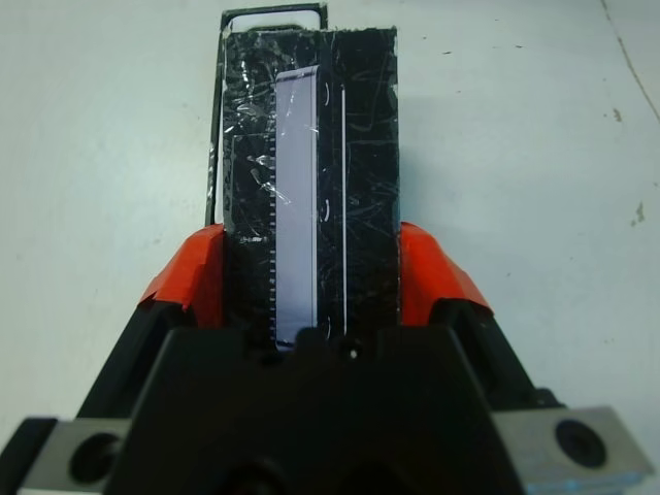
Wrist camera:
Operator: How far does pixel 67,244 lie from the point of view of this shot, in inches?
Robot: 5.6 in from the camera.
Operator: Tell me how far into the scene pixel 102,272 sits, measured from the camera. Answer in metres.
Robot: 0.138 m or so.
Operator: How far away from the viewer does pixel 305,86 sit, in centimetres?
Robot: 10.7 cm from the camera.
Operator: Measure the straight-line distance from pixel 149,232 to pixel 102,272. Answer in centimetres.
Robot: approx 2.7 cm
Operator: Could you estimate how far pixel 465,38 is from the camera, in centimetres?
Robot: Pixel 465,38 sits about 15.7 cm away.
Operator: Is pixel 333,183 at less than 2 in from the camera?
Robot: No
